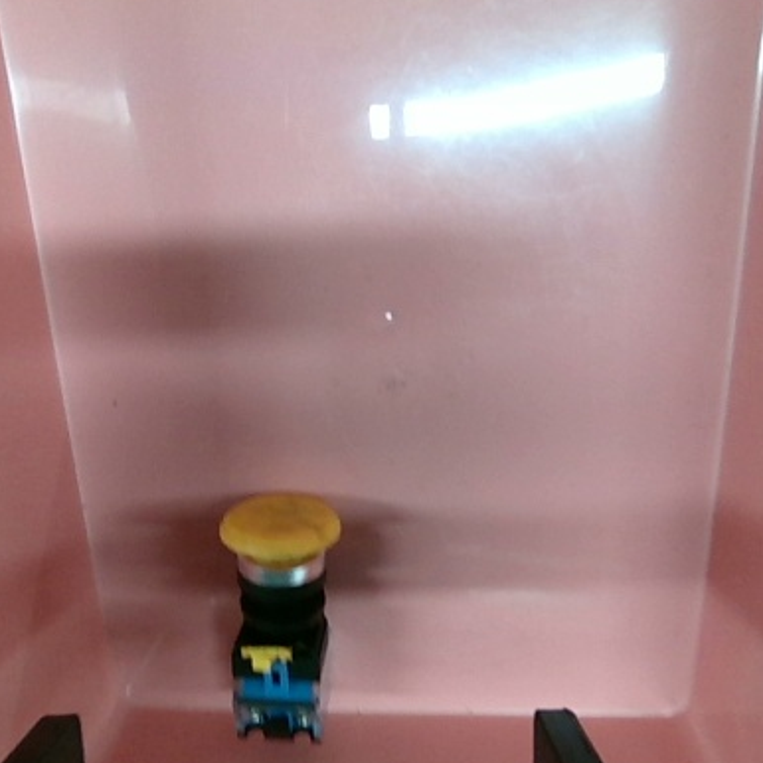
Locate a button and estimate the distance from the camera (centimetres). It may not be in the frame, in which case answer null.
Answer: column 277, row 617, 24 centimeters
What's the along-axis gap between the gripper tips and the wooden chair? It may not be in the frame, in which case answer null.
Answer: null
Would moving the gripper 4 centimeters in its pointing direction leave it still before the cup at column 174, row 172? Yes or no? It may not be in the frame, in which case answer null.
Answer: null
